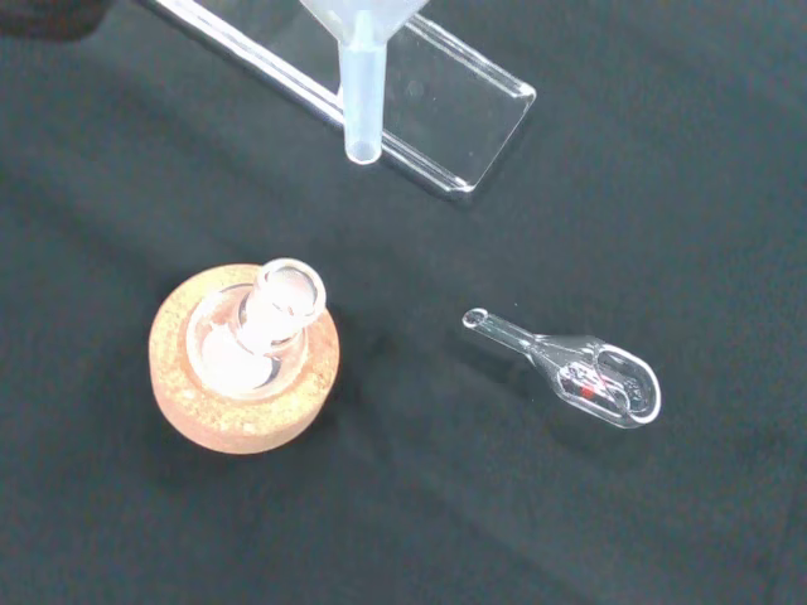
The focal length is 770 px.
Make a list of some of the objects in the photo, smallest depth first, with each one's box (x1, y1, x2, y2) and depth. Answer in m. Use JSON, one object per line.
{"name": "glass weighing funnel", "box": [463, 309, 661, 429], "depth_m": 0.391}
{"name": "clear glass tray", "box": [141, 0, 536, 198], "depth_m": 0.460}

